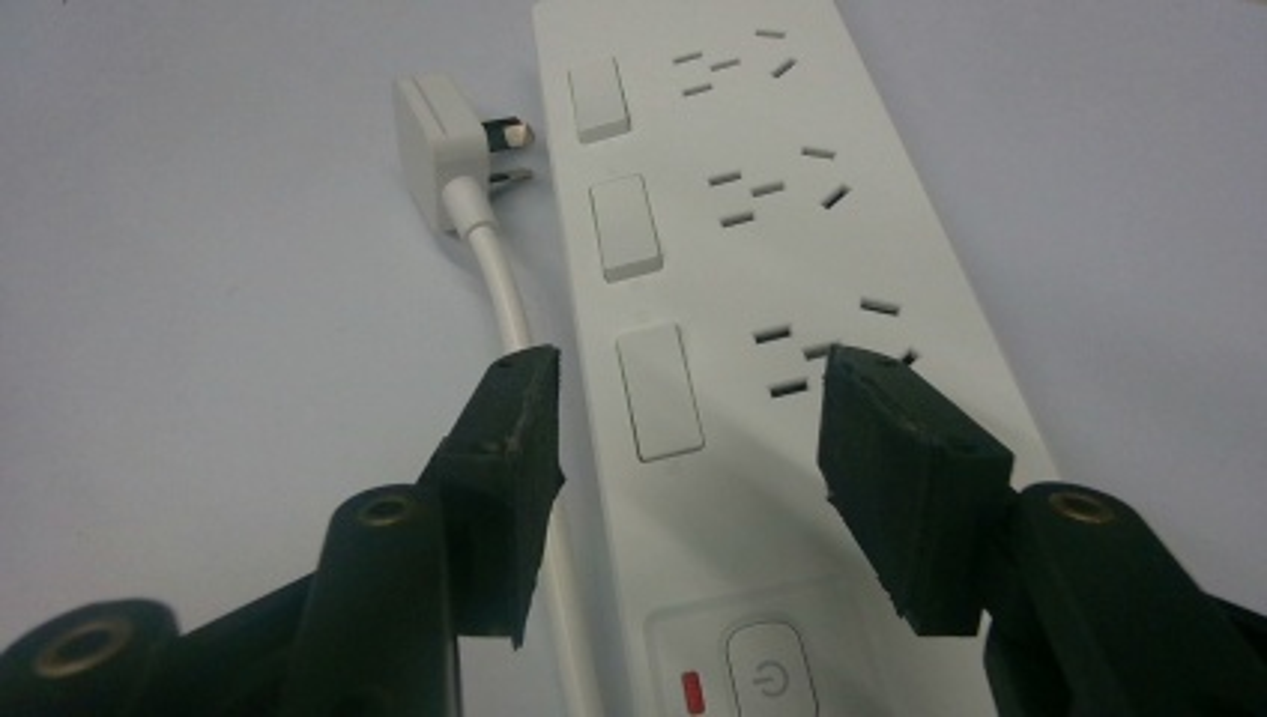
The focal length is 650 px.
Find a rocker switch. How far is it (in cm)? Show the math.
Pixel: (661, 392)
Opposite edges: (645, 328), (672, 454)
Size in the image = sqrt((672 - 645)^2 + (454 - 328)^2) = 129 px
Actual size ≈ 2.9 cm
Depth = focal length * actual size / size in the image = 650 * 2.9 / 129 = 14.6 cm
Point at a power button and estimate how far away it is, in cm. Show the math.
Pixel: (766, 676)
Opposite edges: (734, 680), (805, 666)
Size in the image = sqrt((805 - 734)^2 + (680 - 666)^2) = 72 px
Actual size ≈ 1.2 cm
Depth = focal length * actual size / size in the image = 650 * 1.2 / 72 = 10.8 cm
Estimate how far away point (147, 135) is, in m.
0.25
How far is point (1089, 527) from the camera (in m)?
0.06
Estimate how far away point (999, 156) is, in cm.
17.4
